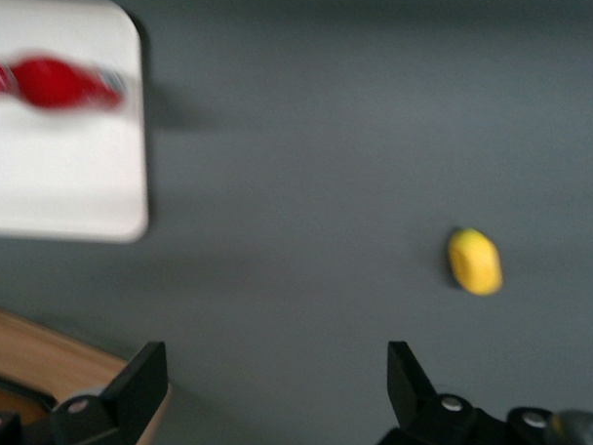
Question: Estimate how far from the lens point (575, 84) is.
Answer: 441 millimeters

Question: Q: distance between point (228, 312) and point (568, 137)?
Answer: 486 millimeters

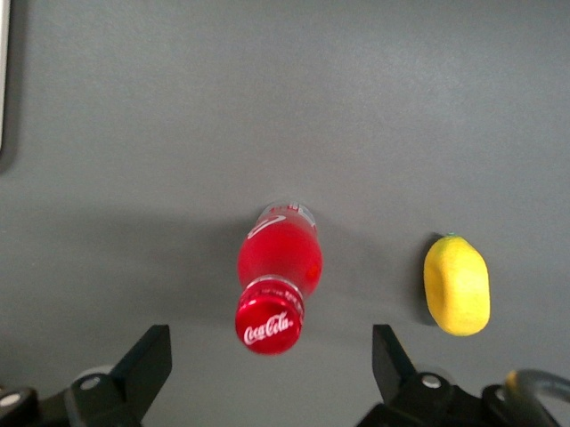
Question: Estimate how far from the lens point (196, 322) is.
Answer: 328 millimeters

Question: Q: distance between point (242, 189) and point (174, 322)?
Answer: 145 millimeters

